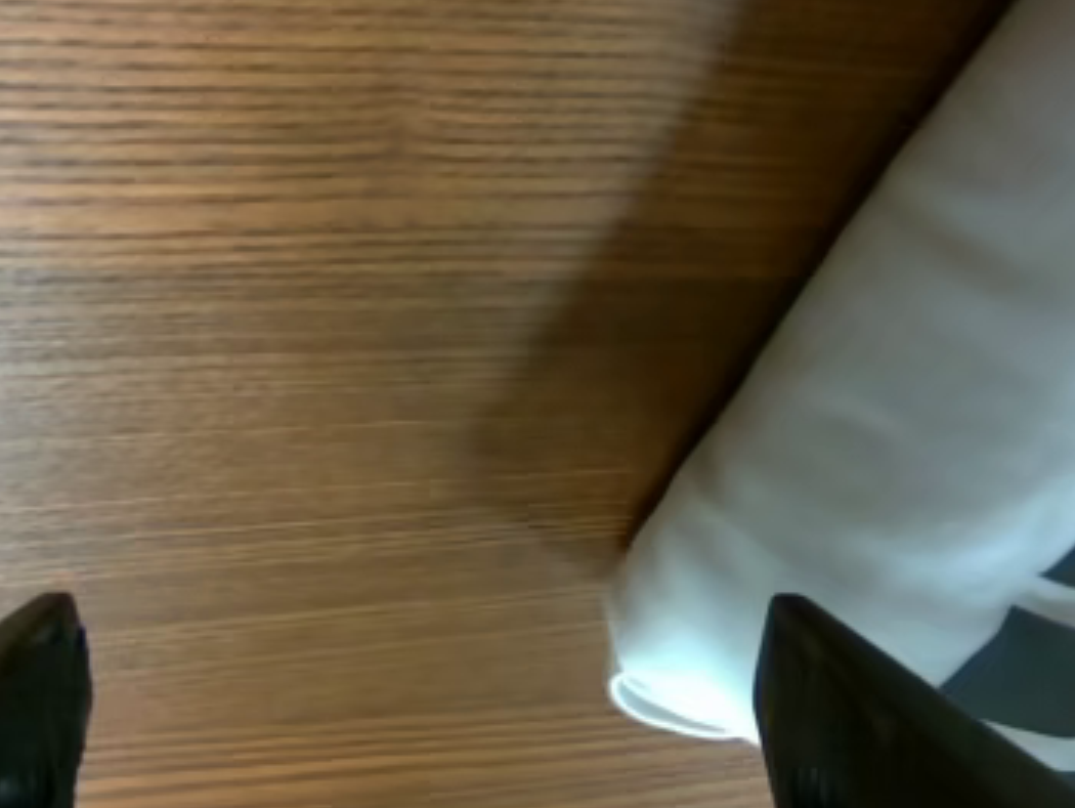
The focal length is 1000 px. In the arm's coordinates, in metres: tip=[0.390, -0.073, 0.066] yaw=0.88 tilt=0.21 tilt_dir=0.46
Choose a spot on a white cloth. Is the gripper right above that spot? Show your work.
White cloth: at (1055, 453)
Spot straight below the gripper: (334, 254)
Gap right in the image: about 0.100 m
Gap up in the image: about -0.016 m
Image right, in the arm's axes = (cos(yaw), sin(yaw)) = (cos(0.88), sin(0.88)) = (0.637, 0.771)
Image up, in the arm's axes = (-sin(yaw), cos(yaw)) = (-0.771, 0.637)
Move = gap right * image right + gap up * image up = 0.100 * (0.637, 0.771) + (-0.016) * (-0.771, 0.637) = (0.076, 0.067) m
New position = tip + move = (0.390, -0.073) + (0.076, 0.067) = (0.466, -0.006) m
Length of the move = sqrt(0.076^2 + 0.067^2) = 0.101 m
Lined up (within 0.02 m)? 0.101 >= 0.02, so no
